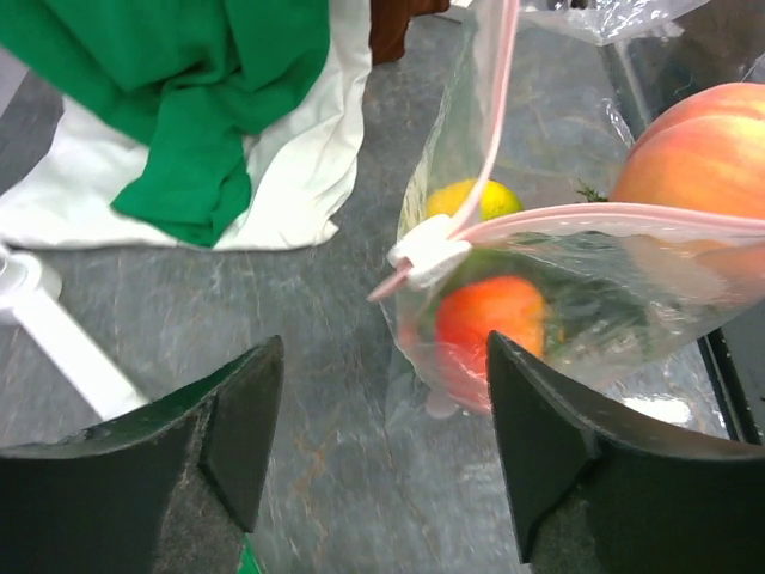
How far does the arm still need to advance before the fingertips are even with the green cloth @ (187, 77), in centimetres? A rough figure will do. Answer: 33 centimetres
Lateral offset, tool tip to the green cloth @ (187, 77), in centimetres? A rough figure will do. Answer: Left by 18 centimetres
